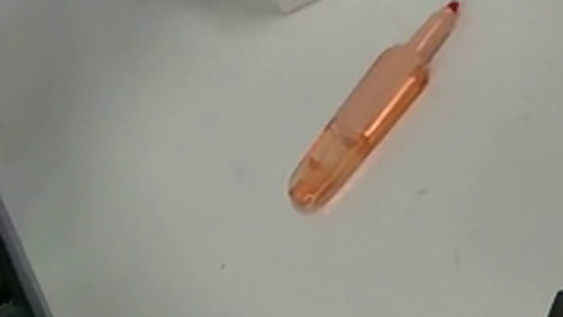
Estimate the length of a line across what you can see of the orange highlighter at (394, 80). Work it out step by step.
Real span ≈ 11.8 cm
Opposite edges: (293, 204), (458, 3)
Apparent span = √((458 - 293)² + (204 - 3)²) = 260 px
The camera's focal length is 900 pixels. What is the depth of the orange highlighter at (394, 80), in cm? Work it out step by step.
Distance from the camera = focal length × real span / apparent span = 900 × 11.8 / 260 = 40.8 cm
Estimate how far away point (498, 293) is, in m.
0.344
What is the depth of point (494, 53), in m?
0.392
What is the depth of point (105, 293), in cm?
46.8
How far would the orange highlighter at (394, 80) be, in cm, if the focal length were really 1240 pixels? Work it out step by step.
Distance from the camera = focal length × real span / apparent span = 1240 × 11.8 / 260 = 56.3 cm
